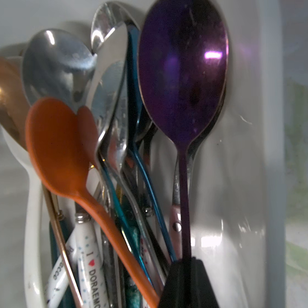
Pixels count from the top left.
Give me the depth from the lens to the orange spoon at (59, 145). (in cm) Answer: 10.2 cm from the camera.
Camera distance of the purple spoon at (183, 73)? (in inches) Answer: I'd say 3.7 in.
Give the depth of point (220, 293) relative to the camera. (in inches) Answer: About 5.1 in.
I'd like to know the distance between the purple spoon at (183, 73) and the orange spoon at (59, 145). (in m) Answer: About 0.072 m, straight-line.
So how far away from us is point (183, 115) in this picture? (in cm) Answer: Looks like 9.6 cm.
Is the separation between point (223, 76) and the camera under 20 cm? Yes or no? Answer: Yes
